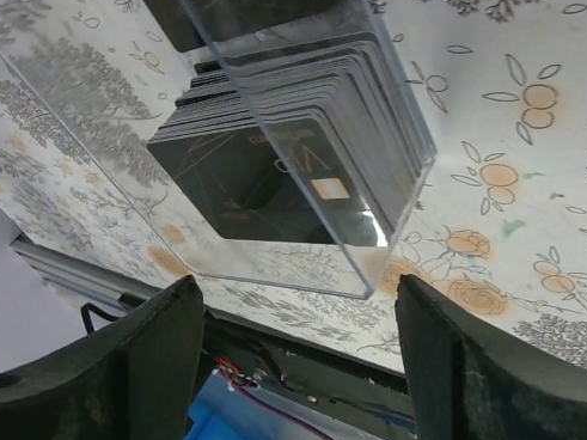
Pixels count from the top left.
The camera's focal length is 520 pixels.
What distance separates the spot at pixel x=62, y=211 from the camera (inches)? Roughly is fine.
About 18 inches.
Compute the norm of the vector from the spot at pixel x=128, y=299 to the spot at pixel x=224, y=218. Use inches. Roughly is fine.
About 15 inches.
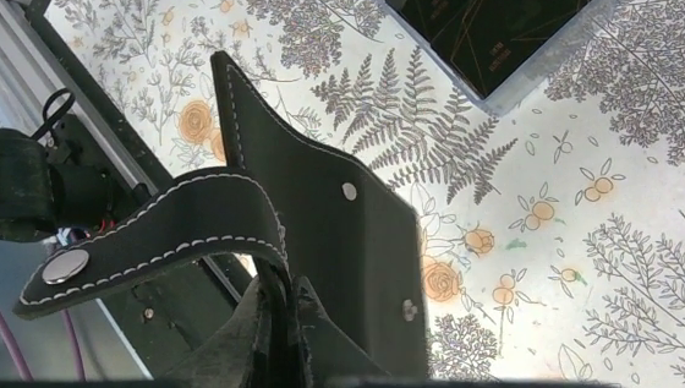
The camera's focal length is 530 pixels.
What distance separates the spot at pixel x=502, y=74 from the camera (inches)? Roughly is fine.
About 13 inches.
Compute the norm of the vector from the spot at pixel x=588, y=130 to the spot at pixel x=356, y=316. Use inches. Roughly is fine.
About 9 inches.
